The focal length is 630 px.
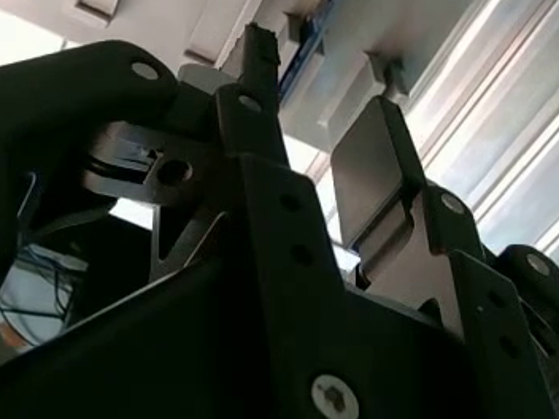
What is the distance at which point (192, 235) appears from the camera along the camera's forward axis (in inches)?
4.22

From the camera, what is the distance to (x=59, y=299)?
1.338 m

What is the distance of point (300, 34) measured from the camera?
0.756 feet

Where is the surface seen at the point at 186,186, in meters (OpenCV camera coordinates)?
(-0.017, -0.004, 0.116)

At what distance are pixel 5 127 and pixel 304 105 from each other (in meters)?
0.186

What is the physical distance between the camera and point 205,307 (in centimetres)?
8.0

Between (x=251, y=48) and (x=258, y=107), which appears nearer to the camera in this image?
(x=258, y=107)

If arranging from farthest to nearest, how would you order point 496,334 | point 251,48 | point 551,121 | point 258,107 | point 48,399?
point 551,121, point 251,48, point 258,107, point 496,334, point 48,399

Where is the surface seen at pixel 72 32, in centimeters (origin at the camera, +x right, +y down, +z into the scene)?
(-8.3, -7.0, 24.3)

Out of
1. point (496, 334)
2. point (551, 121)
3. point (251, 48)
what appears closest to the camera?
point (496, 334)

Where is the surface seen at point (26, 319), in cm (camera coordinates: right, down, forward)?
(-56.4, 24.4, 142.1)

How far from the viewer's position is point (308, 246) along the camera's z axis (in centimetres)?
8.6

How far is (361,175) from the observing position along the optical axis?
5.91 inches

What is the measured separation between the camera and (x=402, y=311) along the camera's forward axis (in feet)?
0.316

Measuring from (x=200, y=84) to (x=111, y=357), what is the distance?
73mm

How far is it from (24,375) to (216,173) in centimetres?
4.9

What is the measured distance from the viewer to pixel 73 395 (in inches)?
2.47

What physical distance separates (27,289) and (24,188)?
4.476 feet

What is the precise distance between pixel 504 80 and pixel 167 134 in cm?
19.0

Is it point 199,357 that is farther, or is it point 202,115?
point 202,115

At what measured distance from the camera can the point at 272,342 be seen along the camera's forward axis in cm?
7.0

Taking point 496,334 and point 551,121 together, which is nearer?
point 496,334
